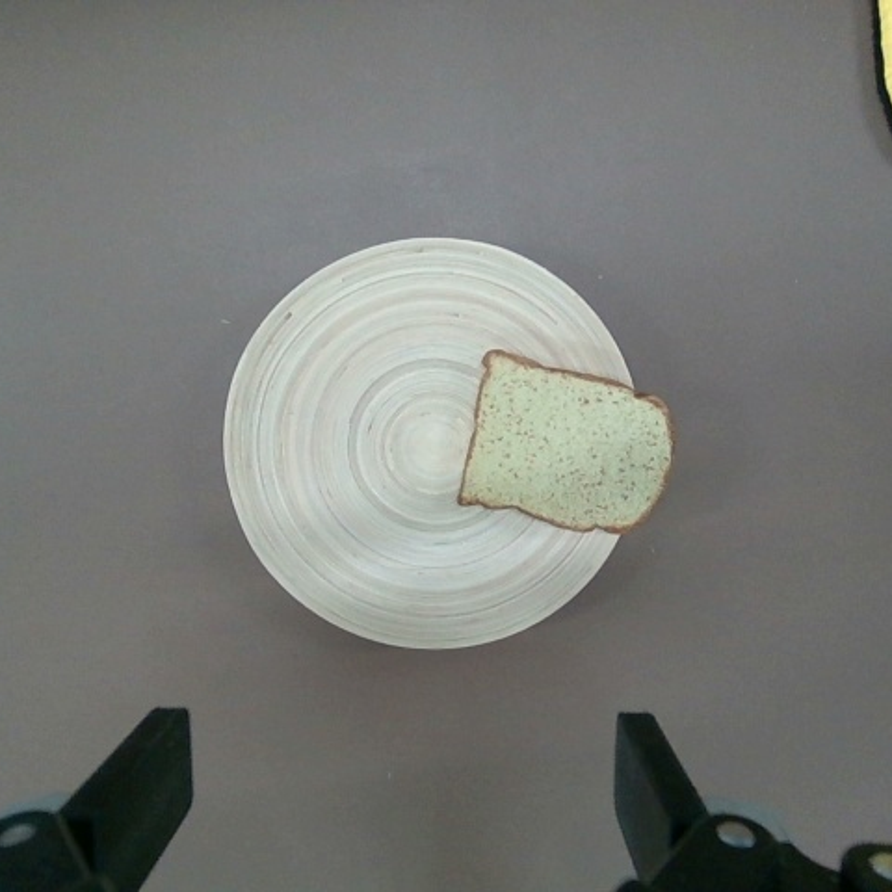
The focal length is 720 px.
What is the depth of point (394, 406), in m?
0.543
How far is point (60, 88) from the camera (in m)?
0.503
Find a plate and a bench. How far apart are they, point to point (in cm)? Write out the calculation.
Plate: at (355, 448), depth ≈ 54.6 cm
Bench: at (77, 223), depth ≈ 52.0 cm
Gap in the image plane ≈ 25.8 cm
Depth gap = 54.6 − 52.0 = 2.6 cm
Total distance = √(gap in the image plane² + depth gap²) = √(25.8² + 2.6²) = 25.9 cm
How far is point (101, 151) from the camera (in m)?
0.511
